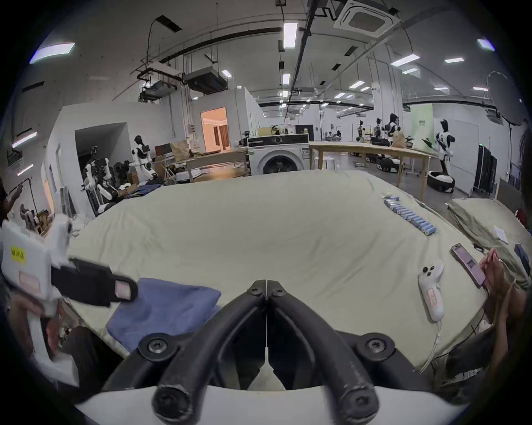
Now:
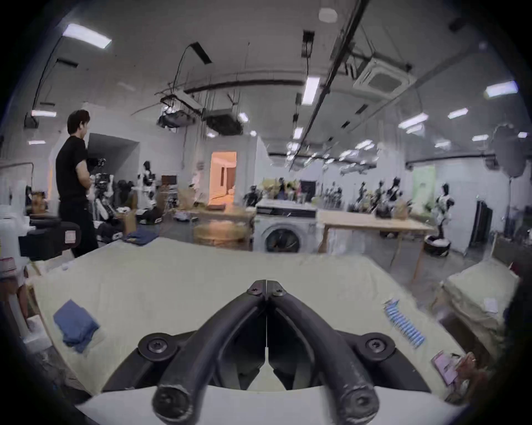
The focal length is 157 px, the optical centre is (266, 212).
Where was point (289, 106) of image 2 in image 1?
[272, 54]
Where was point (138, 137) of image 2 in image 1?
[124, 118]
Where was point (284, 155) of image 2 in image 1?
[276, 104]
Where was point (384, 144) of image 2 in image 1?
[378, 83]
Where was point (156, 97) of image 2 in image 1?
[132, 76]
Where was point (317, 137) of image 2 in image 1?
[308, 82]
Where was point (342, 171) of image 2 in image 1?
[339, 115]
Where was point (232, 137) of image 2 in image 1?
[218, 94]
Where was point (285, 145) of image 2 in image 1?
[275, 93]
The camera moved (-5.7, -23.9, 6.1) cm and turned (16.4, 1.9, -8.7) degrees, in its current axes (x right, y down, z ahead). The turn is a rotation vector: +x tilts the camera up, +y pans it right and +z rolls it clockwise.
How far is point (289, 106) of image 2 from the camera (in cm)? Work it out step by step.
Match in image 1: (272, 54)
Lens distortion: too large to triangulate
Depth: about 646.5 cm
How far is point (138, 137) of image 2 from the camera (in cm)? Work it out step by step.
Match in image 1: (124, 118)
Lens distortion: too large to triangulate
Depth: about 346.7 cm
